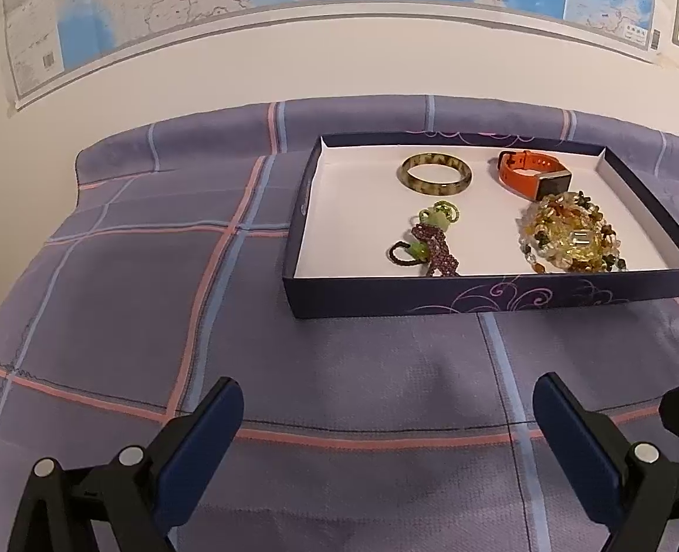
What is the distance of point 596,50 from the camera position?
0.918 ft

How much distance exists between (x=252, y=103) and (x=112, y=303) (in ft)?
0.904

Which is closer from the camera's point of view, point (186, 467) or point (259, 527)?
point (186, 467)

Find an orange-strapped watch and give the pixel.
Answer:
(533, 171)

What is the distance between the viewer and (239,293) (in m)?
0.222

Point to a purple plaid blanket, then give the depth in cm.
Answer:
[327,367], 18.1 cm

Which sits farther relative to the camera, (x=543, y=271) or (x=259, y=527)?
(x=543, y=271)

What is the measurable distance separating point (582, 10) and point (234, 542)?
531mm

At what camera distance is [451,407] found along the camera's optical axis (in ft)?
0.519

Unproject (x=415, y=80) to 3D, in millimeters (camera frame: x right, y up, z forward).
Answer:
(78, 216, 349)

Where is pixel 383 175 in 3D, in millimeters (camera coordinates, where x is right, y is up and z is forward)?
(37, 87, 305)

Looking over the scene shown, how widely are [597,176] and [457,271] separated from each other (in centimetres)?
23.0

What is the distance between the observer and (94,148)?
15.58 inches

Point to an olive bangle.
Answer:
[435,174]

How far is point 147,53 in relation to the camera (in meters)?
0.332

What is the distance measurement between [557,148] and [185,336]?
14.19 inches

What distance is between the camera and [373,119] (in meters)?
0.361

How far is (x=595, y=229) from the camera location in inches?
8.53

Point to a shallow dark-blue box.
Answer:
(479, 299)

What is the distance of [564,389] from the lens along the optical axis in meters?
0.086

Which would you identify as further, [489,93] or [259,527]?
[489,93]
